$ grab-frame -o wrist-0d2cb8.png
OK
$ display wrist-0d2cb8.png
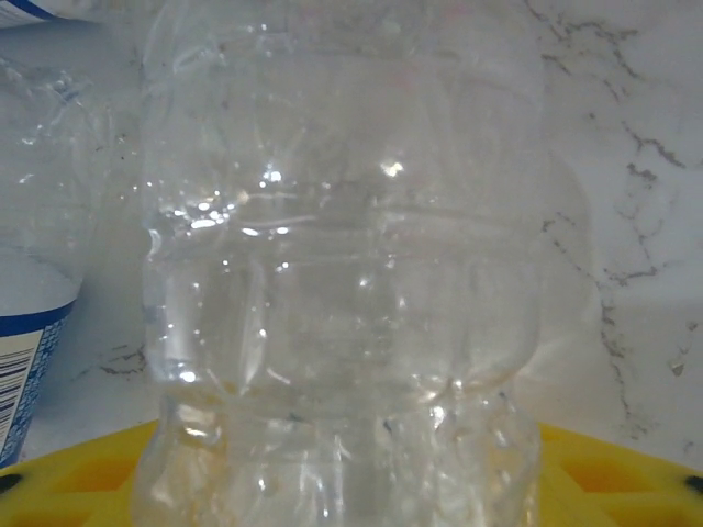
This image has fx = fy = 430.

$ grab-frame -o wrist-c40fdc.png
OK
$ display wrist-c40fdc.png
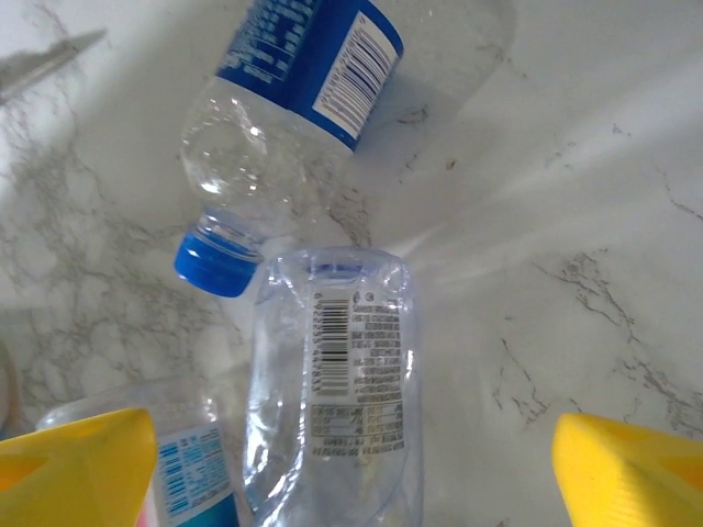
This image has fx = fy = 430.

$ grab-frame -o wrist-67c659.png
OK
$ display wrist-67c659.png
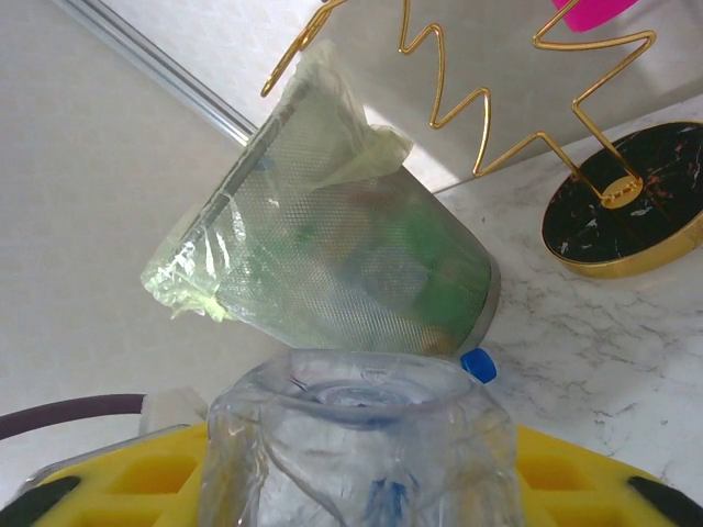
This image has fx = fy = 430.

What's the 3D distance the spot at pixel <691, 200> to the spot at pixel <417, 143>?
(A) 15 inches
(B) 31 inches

(A) 15 inches

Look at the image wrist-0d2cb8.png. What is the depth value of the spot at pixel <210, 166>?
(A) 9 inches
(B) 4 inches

(B) 4 inches

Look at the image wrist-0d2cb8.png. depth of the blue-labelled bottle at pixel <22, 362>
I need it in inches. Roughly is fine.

3 inches

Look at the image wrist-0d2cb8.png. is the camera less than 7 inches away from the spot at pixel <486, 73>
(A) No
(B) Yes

(B) Yes

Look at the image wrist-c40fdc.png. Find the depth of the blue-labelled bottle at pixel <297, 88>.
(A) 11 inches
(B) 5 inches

(B) 5 inches

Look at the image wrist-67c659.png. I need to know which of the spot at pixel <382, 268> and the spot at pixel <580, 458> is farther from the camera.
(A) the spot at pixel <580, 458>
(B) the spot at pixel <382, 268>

(B) the spot at pixel <382, 268>

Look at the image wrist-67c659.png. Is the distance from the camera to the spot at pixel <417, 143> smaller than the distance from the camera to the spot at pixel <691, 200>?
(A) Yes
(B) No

(B) No

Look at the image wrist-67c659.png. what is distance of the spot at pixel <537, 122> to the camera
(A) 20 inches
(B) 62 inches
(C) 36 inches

(A) 20 inches

